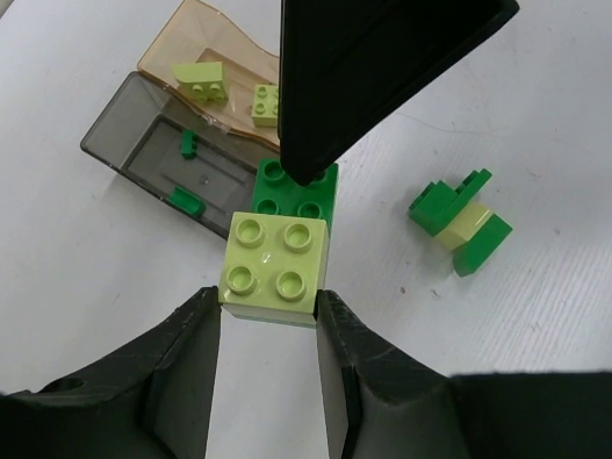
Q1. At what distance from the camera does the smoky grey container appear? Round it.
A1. 0.42 meters

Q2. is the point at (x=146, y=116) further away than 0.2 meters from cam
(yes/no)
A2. yes

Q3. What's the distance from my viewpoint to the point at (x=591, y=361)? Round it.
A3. 0.38 meters

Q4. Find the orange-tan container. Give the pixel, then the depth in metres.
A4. (x=213, y=51), 0.45 meters

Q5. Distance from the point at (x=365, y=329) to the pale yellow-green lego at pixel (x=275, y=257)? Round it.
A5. 0.05 meters

